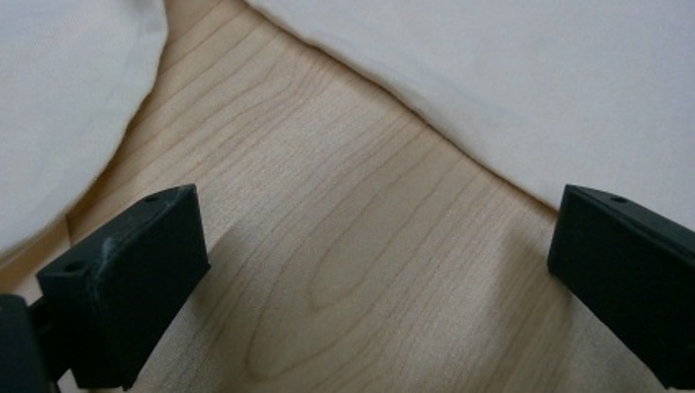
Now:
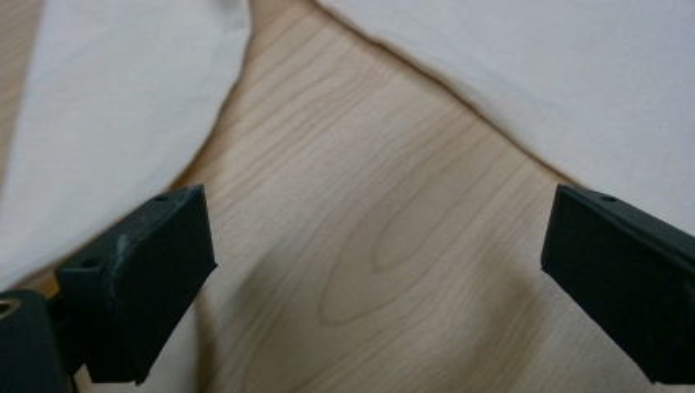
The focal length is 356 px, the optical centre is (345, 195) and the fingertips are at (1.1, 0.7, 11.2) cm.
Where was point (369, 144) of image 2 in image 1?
[305, 160]
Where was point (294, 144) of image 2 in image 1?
[218, 164]
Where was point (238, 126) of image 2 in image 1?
[151, 145]
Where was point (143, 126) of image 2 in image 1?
[33, 149]
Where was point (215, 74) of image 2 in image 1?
[125, 85]
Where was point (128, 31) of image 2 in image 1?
[19, 35]
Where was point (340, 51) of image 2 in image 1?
[272, 55]
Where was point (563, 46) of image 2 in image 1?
[512, 47]
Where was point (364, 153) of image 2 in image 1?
[300, 170]
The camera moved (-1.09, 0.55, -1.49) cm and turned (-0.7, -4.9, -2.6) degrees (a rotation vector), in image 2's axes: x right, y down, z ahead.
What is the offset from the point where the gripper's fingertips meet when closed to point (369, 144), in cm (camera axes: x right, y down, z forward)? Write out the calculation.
Same point in image 1: (305, 160)
Lens distortion: small
With the camera's turn undone = (305, 160) rotated by (0.7, 4.9, 2.6) degrees = (337, 155)
Parallax in x = 337 - 369 = -32 px
Pixels from centre = 337 - 345 = -8 px
Depth = (focal length · move right - pixels from centre · move ahead) / parallax = (356 · (-1.09) - (-8) · (-1.49)) / (-32) = (-388.04 - 11.92) / (-32) = -399.96 / (-32) = 12.5 cm
Right of the camera = (x - centre x) · depth / focal length = (369 - 345) · 12.5 / 356 = 0.8 cm
Down from the camera = (y - centre y) · depth / focal length = (144 - 195) · 12.5 / 356 = -1.8 cm
Offset = (right, down, depth) - fingertips = (0.8, -1.8, 12.5) - (1.1, 0.7, 11.2) = (-0.3, -2.5, 1.3) cm
Between the fingers? no
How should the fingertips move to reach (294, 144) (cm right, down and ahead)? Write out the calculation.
Same point in image 1: (218, 164)
Lens distortion: small
With the camera's turn undone = (218, 164) rotated by (0.7, 4.9, 2.6) degrees = (253, 156)
Parallax in x = 253 - 294 = -41 px
Pixels from centre = 253 - 345 = -92 px
Depth = (focal length · move right - pixels from centre · move ahead) / parallax = (356 · (-1.09) - (-92) · (-1.49)) / (-41) = (-388.04 - 137.08) / (-41) = -525.12 / (-41) = 12.8 cm
Right of the camera = (x - centre x) · depth / focal length = (294 - 345) · 12.8 / 356 = -1.8 cm
Down from the camera = (y - centre y) · depth / focal length = (144 - 195) · 12.8 / 356 = -1.8 cm
Offset = (right, down, depth) - fingertips = (-1.8, -1.8, 12.8) - (1.1, 0.7, 11.2) = (-2.9, -2.5, 1.6) cm
Between the fingers? no
